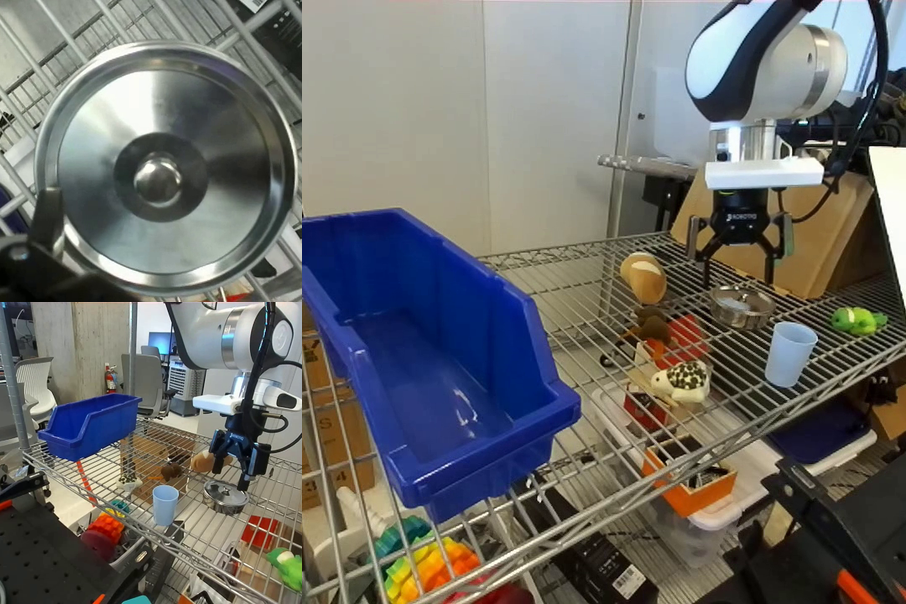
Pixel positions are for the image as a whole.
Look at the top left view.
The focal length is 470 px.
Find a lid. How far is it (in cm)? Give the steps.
Pixel: (108, 206)
Edge pixels: (48, 111), (283, 223)
Span in pixels = sqrt((283 - 48)^2 + (223 - 111)^2) = 260 px
True span ≈ 10.4 cm
Depth = focal length * true span / span in pixels = 470 * 10.4 / 260 = 18.8 cm
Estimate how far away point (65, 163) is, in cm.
19.6
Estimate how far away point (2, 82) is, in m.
0.962
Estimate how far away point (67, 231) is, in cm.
19.9
